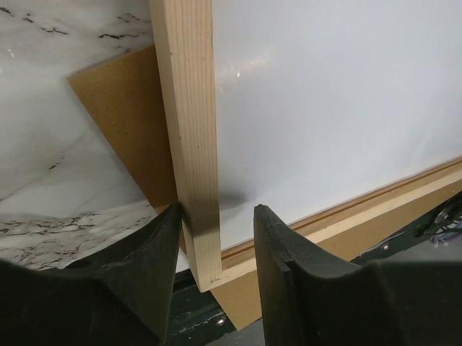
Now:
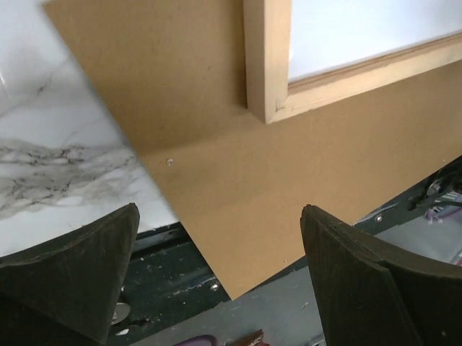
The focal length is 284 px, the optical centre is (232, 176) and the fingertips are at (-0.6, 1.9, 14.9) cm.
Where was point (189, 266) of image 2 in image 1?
[196, 305]
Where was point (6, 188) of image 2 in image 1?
[15, 257]
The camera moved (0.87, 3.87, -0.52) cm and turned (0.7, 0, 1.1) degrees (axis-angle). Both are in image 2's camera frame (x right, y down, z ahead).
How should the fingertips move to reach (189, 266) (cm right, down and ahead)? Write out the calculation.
Same point in image 1: (196, 305)
Lens distortion: small
With the camera's turn undone = (196, 305) rotated by (-0.7, 0, -1.1) degrees = (198, 310)
Shift in y = 310 - 266 = 44 px
Pixels from centre = 310 - 176 = 134 px
Depth = (focal length * move down - pixels from centre * move ahead) / shift = (284 * 3.87 - 134 * (-0.52)) / 44 = (1099.08 - (-69.68)) / 44 = 1168.76 / 44 = 26.6 cm
Right of the camera = (x - centre x) * depth / focal length = (189 - 232) * 26.6 / 284 = -4.0 cm
Down from the camera = (y - centre y) * depth / focal length = (266 - 176) * 26.6 / 284 = 8.4 cm
Offset = (right, down, depth) - fingertips = (-4.0, 8.4, 26.6) - (-0.6, 1.9, 14.9) = (-3.4, 6.5, 11.7) cm
Between the fingers? no
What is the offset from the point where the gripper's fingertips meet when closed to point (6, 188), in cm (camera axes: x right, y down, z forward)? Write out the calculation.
Same point in image 1: (15, 257)
Lens distortion: small
With the camera's turn undone = (15, 257) rotated by (-0.7, 0, -1.1) degrees = (16, 265)
Shift in y = 265 - 188 = 77 px
Pixels from centre = 265 - 176 = 89 px
Depth = (focal length * move down - pixels from centre * move ahead) / shift = (284 * 3.87 - 89 * (-0.52)) / 77 = (1099.08 - (-46.28)) / 77 = 1145.36 / 77 = 14.9 cm
Right of the camera ≈ -12.1 cm
Down from the camera ≈ 0.6 cm
Offset = (right, down, depth) - fingertips = (-12.1, 0.6, 14.9) - (-0.6, 1.9, 14.9) = (-11.5, -1.3, 0.0) cm
Between the fingers? no
